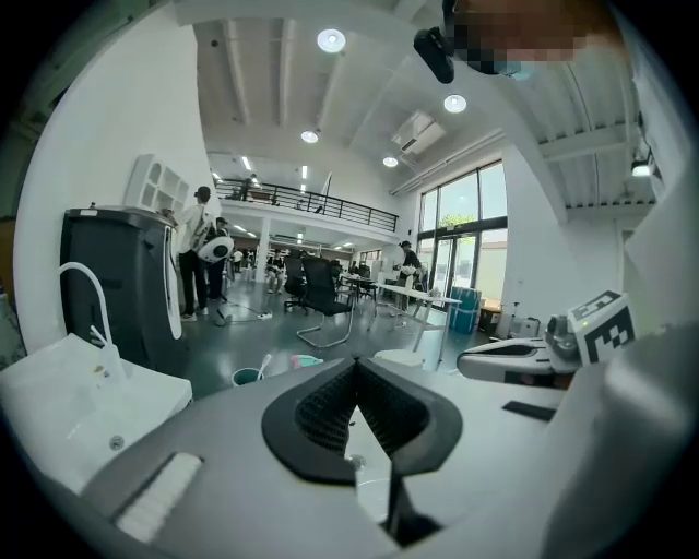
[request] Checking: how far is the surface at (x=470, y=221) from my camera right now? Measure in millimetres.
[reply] 3844 mm
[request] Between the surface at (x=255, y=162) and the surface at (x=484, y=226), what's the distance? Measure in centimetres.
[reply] 854.7 cm
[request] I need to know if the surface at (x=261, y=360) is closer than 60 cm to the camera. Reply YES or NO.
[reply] NO
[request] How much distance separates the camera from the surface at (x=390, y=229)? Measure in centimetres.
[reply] 646.4 cm
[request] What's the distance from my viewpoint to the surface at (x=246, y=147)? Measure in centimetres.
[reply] 458.8 cm
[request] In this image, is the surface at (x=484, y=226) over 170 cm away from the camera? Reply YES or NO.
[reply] YES
